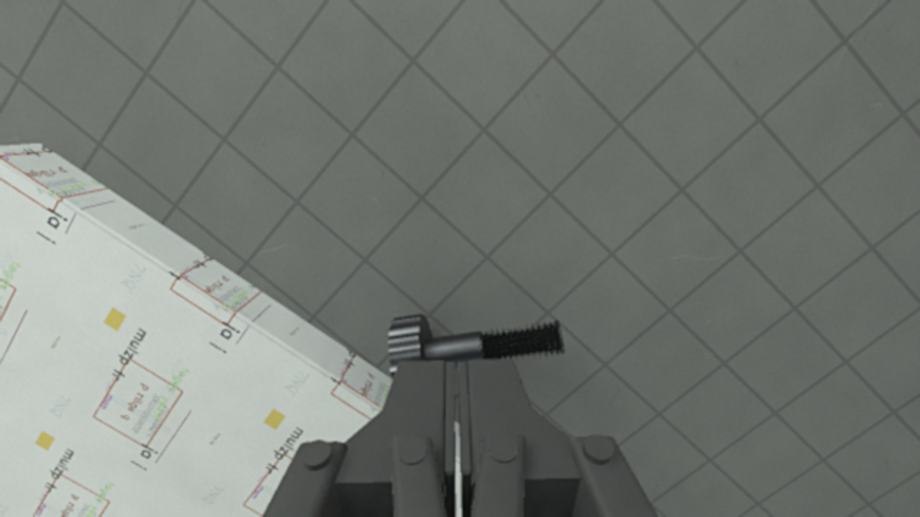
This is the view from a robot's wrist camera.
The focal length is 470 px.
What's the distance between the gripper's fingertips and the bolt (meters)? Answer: Roughly 0.027 m.
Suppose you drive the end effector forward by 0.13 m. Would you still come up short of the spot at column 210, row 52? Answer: No.
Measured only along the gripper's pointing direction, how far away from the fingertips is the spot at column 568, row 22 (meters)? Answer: Roughly 0.061 m.
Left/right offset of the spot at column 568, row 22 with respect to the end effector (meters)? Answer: Right 0.029 m.
